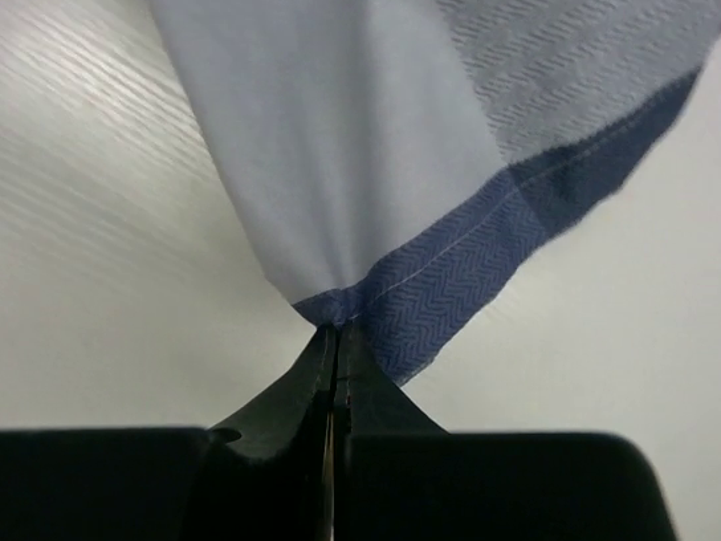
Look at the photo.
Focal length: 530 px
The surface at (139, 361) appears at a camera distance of 0.197 m.
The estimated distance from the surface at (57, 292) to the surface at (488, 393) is 0.176 m.
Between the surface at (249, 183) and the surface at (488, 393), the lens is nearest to the surface at (249, 183).
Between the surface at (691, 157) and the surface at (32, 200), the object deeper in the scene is the surface at (691, 157).
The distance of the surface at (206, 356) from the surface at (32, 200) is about 0.082 m.
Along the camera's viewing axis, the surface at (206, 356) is 0.202 m out.
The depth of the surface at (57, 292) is 0.188 m.
